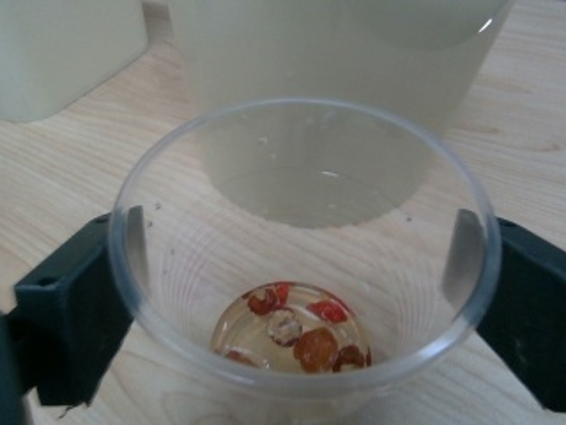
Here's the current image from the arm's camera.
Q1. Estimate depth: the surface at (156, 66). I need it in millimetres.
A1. 301

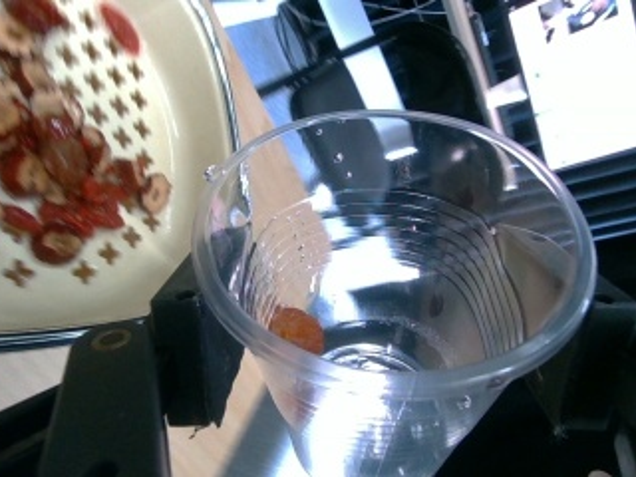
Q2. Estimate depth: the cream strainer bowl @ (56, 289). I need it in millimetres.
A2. 128

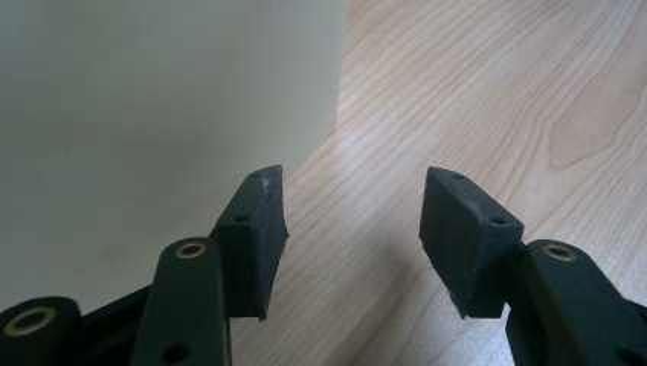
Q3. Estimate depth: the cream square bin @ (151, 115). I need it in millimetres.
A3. 67

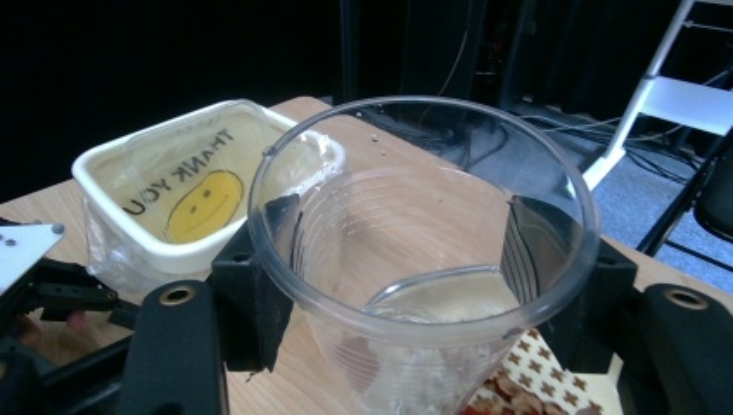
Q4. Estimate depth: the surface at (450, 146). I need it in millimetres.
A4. 134

